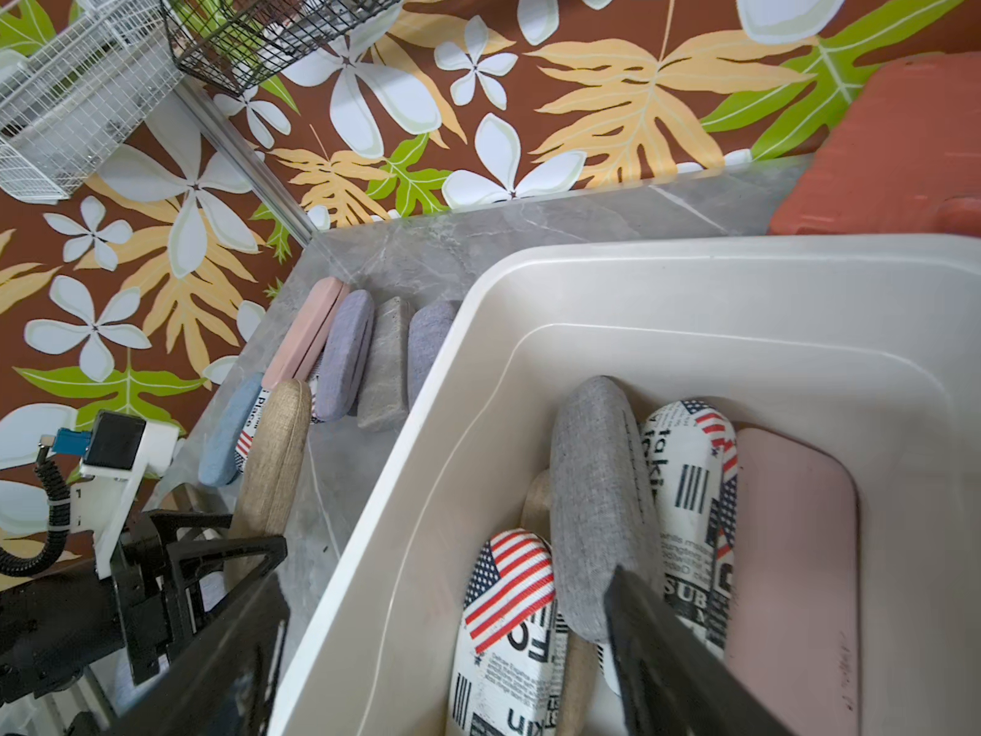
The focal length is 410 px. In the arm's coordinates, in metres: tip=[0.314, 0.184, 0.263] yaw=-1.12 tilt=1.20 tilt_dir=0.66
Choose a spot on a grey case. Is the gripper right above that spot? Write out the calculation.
Grey case: at (596, 496)
Spot straight below the gripper: (612, 684)
Offset right in the image: about 0.027 m, ignoring height (the point only appears left of the landing spot because of the viewpoint)
Offset up in the image: about 0.071 m
Image right, in the arm's axes = (cos(yaw), sin(yaw)) = (cos(-1.12), sin(-1.12)) = (0.436, -0.900)
Image up, in the arm's axes = (-sin(yaw), cos(yaw)) = (0.900, 0.436)
Move = offset right * image right + offset up * image up = 0.027 * (0.436, -0.900) + 0.071 * (0.900, 0.436) = (0.076, 0.007) m
New position = tip + move = (0.314, 0.184) + (0.076, 0.007) = (0.390, 0.191) m
Length of the move = sqrt(0.076^2 + 0.007^2) = 0.076 m
Lined up (within 0.02 m)? 0.076 >= 0.02, so no
